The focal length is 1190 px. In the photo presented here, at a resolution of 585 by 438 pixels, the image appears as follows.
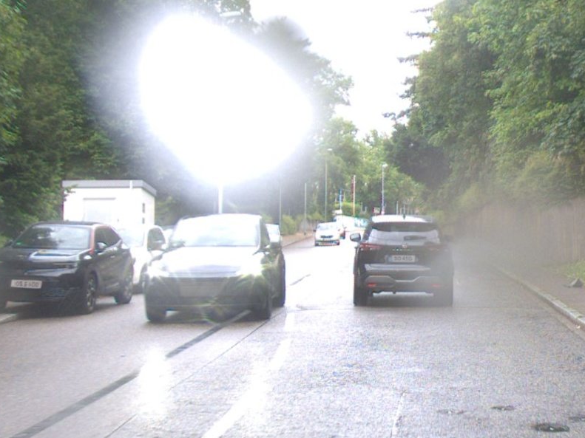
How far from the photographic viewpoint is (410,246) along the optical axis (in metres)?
20.6

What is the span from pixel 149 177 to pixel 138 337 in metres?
43.9

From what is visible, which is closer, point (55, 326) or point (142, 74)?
point (55, 326)

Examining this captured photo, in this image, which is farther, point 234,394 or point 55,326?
point 55,326

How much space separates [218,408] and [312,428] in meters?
1.44

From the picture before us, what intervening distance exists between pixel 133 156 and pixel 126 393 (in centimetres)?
4481

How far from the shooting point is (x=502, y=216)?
55077 millimetres

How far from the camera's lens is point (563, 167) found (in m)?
37.3

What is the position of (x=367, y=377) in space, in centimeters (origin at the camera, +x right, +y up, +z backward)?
(74, -150, -1186)

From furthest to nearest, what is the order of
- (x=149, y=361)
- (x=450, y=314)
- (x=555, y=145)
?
(x=555, y=145) > (x=450, y=314) > (x=149, y=361)

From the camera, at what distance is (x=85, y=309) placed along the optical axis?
2098 cm

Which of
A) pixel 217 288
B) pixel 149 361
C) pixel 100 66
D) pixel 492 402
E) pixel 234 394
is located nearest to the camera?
pixel 492 402

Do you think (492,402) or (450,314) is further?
(450,314)

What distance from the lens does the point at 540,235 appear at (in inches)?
1508

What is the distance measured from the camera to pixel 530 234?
41.3 meters

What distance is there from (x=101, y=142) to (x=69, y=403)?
147 ft

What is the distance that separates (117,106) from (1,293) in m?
35.5

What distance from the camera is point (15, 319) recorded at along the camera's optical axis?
2074 cm

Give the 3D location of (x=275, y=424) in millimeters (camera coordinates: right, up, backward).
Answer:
(-124, -1492, -9213)

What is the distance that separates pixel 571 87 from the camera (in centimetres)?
3832

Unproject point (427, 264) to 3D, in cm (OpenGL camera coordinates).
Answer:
(235, -76, -2076)

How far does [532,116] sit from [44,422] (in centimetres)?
3381

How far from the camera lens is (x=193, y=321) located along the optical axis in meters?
19.2
